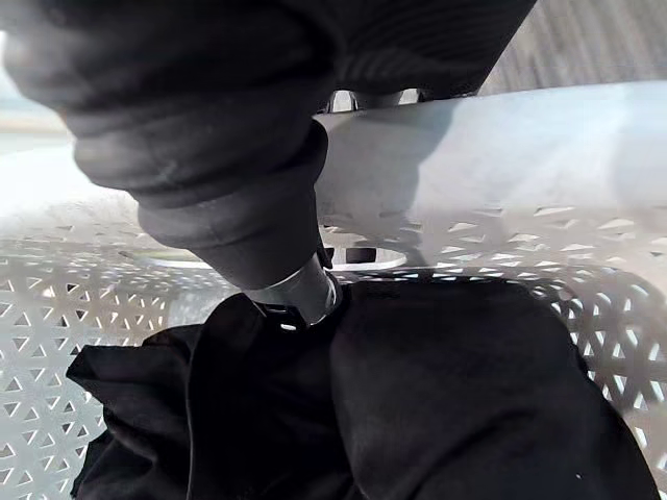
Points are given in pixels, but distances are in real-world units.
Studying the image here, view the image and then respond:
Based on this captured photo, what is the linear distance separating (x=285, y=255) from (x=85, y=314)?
0.201 m

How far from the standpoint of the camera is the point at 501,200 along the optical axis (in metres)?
0.070

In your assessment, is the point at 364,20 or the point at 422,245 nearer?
the point at 364,20

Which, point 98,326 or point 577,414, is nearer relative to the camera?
point 577,414

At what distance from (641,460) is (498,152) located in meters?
0.108

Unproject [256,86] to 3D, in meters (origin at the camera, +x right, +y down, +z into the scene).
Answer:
(-0.009, -0.024, 0.043)

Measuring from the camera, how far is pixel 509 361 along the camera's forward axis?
0.105 metres

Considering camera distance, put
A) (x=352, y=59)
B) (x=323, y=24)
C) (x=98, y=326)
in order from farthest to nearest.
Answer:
(x=98, y=326), (x=352, y=59), (x=323, y=24)

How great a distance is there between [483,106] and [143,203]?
0.068 meters

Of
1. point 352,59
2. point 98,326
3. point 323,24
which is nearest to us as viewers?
point 323,24

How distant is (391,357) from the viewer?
0.364 ft

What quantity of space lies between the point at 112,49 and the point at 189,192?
2.2 cm

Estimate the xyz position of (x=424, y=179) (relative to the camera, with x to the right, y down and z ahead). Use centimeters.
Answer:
(2.2, -1.8, 7.1)

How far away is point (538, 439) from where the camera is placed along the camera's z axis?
0.093 meters

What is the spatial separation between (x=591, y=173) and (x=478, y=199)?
2.2 cm

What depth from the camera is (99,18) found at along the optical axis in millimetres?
33

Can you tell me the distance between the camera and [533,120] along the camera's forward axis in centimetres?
6.2

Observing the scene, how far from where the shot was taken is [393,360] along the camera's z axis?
0.110m

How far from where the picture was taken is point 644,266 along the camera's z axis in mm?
98

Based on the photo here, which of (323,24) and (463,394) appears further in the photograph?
(463,394)

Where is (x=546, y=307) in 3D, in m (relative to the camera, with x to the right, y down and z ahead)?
(0.085, 0.018, 0.122)

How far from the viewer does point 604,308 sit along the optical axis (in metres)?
0.123

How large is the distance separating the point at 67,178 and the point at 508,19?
120 mm
